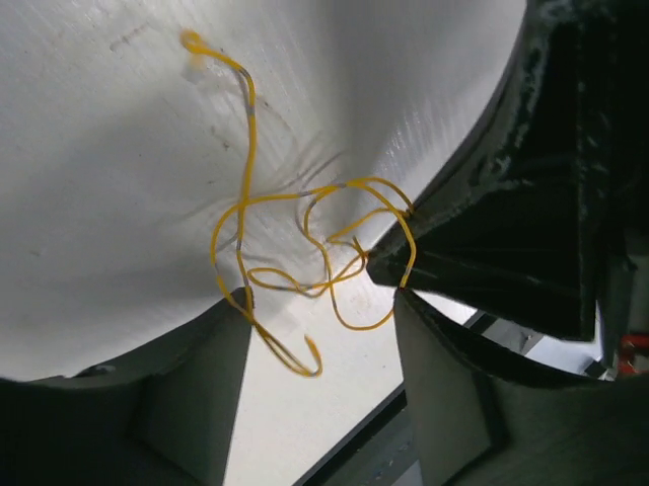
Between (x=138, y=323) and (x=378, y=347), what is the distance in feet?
0.477

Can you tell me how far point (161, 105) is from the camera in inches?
3.99

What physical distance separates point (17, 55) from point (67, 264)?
53 mm

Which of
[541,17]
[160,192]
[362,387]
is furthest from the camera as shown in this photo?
[362,387]

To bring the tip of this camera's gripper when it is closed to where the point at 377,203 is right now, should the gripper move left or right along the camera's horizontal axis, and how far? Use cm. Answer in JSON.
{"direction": "right", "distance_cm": 2.3}

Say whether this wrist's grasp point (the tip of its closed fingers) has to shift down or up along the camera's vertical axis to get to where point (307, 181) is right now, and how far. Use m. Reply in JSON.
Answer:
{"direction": "up", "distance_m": 0.041}

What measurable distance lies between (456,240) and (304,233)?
0.189ft

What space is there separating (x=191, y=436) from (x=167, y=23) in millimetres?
93

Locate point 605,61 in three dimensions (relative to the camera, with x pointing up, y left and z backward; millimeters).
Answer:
(29, -43, -61)

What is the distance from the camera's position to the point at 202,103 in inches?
4.20

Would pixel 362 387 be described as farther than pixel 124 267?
Yes

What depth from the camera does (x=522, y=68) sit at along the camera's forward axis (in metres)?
0.067

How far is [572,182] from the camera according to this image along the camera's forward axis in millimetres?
81

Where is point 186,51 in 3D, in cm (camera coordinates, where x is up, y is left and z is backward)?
(4.9, 3.5, -9.8)

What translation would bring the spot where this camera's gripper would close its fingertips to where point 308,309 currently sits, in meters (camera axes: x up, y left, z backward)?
(-0.010, 0.007, -0.031)

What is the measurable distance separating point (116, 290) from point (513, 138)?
117mm

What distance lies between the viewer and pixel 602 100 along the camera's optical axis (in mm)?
65

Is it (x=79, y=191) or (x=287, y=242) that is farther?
(x=287, y=242)

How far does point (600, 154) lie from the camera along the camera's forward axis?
0.072 m

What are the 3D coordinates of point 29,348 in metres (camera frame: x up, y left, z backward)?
(-0.030, 0.088, -0.117)

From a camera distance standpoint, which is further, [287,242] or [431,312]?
[287,242]

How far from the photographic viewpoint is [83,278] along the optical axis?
0.375ft

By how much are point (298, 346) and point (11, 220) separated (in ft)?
0.416

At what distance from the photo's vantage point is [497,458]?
6.3 centimetres

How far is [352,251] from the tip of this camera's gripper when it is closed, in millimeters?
33

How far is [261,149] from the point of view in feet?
0.407

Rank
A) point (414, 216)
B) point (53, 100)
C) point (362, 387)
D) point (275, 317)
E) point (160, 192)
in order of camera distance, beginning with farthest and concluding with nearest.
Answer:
1. point (362, 387)
2. point (275, 317)
3. point (414, 216)
4. point (160, 192)
5. point (53, 100)
